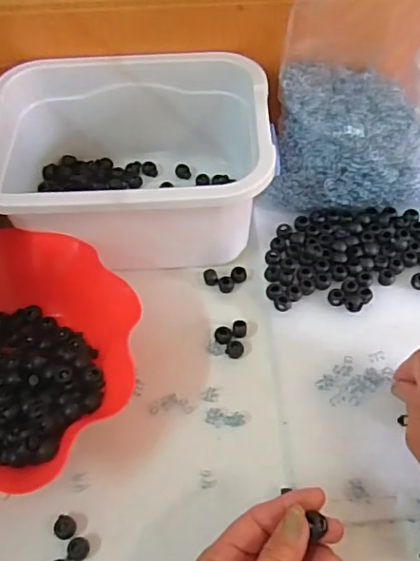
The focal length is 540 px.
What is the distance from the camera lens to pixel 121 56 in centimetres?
52.3

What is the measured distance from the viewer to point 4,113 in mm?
495

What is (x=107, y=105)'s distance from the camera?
56.3 cm

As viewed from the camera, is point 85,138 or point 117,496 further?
point 85,138

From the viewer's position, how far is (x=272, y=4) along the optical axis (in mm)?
493

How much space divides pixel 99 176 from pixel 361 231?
11.01 inches

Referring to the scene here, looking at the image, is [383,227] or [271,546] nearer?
[271,546]

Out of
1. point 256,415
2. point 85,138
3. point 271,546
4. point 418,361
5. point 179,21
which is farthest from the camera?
point 85,138

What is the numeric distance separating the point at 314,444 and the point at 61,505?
0.645 feet

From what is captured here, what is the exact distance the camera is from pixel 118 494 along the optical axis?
0.41m

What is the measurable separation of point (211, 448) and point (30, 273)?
0.721ft

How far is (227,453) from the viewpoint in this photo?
423 millimetres

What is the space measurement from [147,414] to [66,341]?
3.80 inches

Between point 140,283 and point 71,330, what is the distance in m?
0.08

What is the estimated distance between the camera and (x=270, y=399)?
1.451ft

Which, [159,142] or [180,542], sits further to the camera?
[159,142]

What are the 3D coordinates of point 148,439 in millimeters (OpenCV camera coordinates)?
(-49, 129, 435)

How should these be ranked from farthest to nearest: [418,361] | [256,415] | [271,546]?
[256,415] > [418,361] > [271,546]

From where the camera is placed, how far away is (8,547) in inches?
15.47

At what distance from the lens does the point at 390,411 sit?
422 mm

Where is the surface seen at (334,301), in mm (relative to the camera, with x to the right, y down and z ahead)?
(111, 19, 481)

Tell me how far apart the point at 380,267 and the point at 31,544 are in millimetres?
366

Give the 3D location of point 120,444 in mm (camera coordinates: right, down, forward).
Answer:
(-72, 132, 434)
